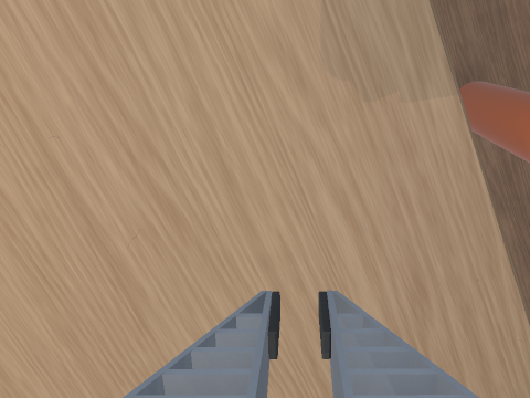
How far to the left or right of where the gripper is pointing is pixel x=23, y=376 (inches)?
Roughly 8 in to the left for pixel x=23, y=376.
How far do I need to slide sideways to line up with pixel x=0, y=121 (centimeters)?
Best guess: 18 cm to the left.
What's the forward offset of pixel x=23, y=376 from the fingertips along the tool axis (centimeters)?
Close to 16 cm.
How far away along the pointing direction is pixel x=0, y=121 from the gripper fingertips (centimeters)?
16 cm.
